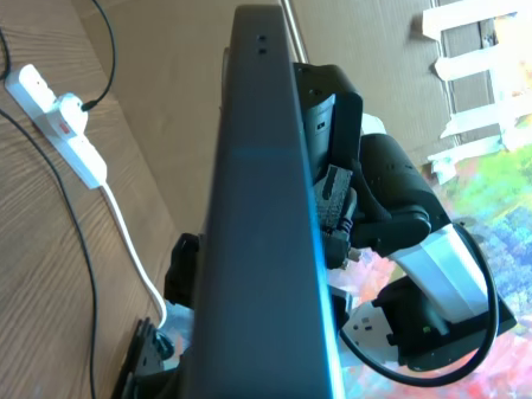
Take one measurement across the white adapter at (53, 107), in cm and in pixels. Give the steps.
Physical size ≈ 19.8 cm
Opposite edges: (21, 69), (105, 169)
Size in pixels = √((105 - 21)² + (169 - 69)²) = 131 px
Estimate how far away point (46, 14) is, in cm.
69.7
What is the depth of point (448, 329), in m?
0.40
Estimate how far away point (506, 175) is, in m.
1.01
